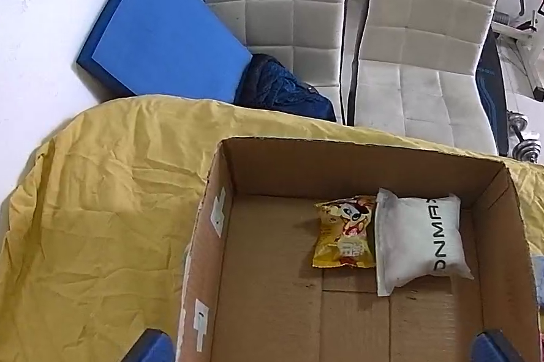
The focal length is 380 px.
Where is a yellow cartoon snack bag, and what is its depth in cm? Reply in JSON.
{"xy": [346, 233], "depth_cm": 41.4}
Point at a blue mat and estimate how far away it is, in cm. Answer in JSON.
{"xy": [159, 29], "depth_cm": 58.5}
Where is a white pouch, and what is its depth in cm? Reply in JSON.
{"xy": [419, 240], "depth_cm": 39.3}
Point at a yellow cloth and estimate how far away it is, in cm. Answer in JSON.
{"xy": [73, 267], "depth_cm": 40.2}
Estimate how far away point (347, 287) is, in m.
0.431
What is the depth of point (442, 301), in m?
0.425
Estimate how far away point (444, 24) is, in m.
0.959
